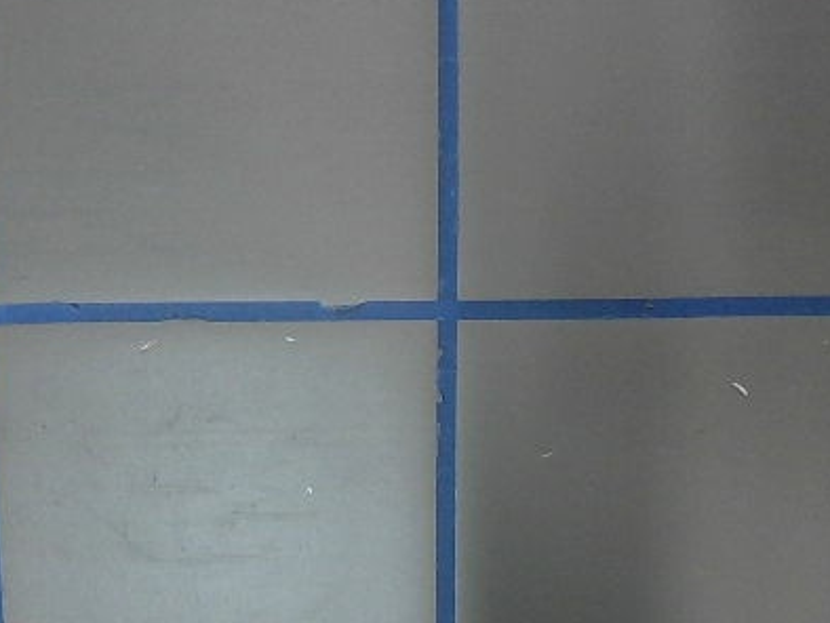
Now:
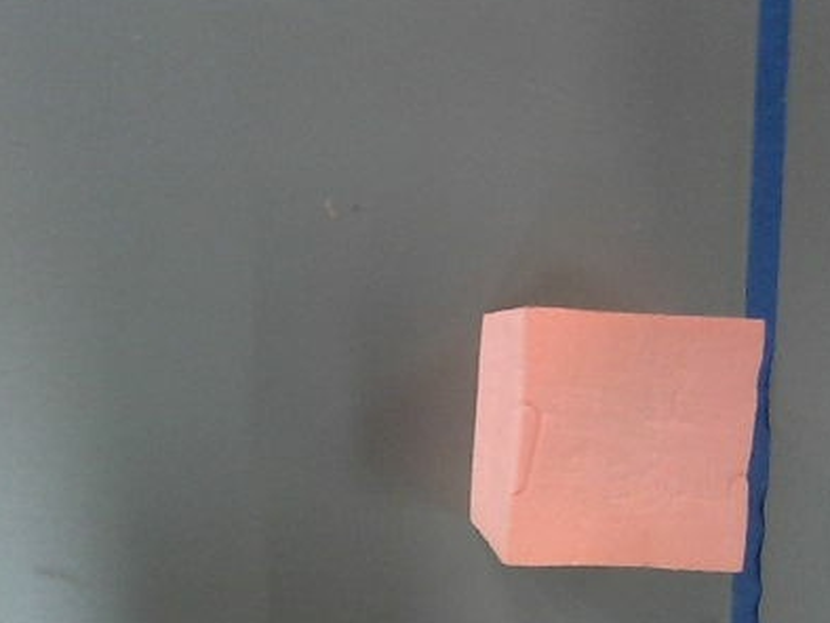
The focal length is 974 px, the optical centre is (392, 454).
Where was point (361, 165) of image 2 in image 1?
[731, 5]
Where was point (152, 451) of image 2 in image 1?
[615, 161]
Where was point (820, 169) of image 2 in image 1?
out of view
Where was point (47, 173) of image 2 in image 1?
[568, 11]
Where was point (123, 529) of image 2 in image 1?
[597, 204]
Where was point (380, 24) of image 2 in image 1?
out of view
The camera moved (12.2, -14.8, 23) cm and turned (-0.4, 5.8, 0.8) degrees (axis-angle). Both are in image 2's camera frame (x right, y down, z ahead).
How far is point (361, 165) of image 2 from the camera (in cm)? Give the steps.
In image 1: (731, 5)
Lens distortion: small
With the camera's turn undone = (731, 5) rotated by (0.4, -5.8, -0.8) degrees = (619, 6)
Parallax in x = 619 - 361 = 258 px
Pixels from centre = 619 - 392 = 227 px
Depth = (focal length × move right - pixels from centre × move ahead) / parallax = (974 × 12.2 - 227 × 23) / 258 = (11882.8 - 5221) / 258 = 6661.8 / 258 = 25.8 cm
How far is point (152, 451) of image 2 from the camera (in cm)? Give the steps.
In image 1: (615, 161)
Lens distortion: small
With the camera's turn undone = (615, 161) rotated by (0.4, -5.8, -0.8) degrees = (510, 156)
Parallax in x = 510 - 152 = 358 px
Pixels from centre = 510 - 392 = 118 px
Depth = (focal length × move right - pixels from centre × move ahead) / parallax = (974 × 12.2 - 118 × 23) / 358 = (11882.8 - 2714) / 358 = 9168.8 / 358 = 25.6 cm
